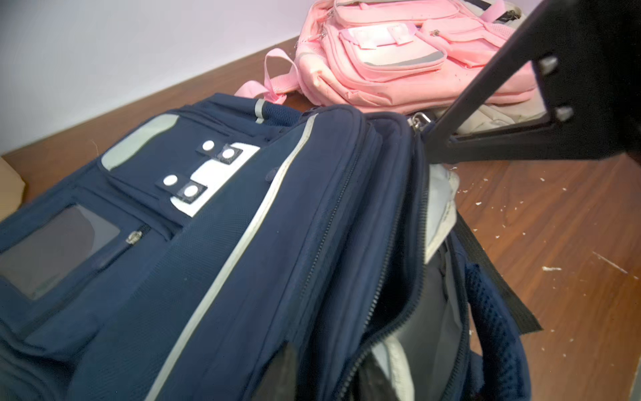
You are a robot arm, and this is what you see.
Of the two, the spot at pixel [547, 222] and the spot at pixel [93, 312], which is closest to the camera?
spot at pixel [93, 312]
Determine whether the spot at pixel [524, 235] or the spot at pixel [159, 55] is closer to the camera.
spot at pixel [524, 235]
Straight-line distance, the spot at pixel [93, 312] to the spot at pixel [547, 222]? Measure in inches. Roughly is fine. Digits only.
17
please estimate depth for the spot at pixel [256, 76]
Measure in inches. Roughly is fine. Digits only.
18
